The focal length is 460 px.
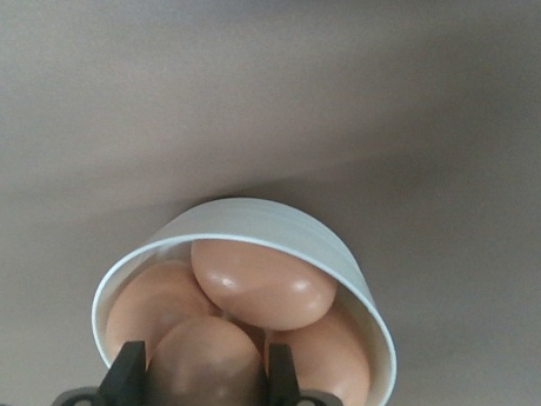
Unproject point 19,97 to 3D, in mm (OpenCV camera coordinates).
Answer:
(-105, -44, 183)

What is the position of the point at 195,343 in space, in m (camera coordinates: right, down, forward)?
(-0.024, 0.044, 0.141)

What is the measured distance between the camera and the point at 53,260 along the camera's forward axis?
0.228 m

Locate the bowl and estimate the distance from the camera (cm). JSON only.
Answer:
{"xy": [260, 210], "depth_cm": 17.4}

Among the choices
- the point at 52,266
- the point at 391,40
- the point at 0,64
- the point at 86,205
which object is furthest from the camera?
the point at 52,266

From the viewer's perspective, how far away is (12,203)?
212mm

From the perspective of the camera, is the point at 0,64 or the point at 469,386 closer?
the point at 0,64

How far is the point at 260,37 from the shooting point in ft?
0.523

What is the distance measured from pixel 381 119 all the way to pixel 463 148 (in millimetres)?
32

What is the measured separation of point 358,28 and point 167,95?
0.074 m

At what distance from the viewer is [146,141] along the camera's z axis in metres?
0.186

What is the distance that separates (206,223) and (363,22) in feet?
0.285

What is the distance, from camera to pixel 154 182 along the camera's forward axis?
19.5cm

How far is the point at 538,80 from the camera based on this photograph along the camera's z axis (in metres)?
0.156

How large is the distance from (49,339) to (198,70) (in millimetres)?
192

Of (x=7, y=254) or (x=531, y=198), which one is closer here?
(x=531, y=198)

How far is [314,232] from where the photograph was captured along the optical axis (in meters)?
0.173

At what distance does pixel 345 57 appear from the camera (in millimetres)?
160
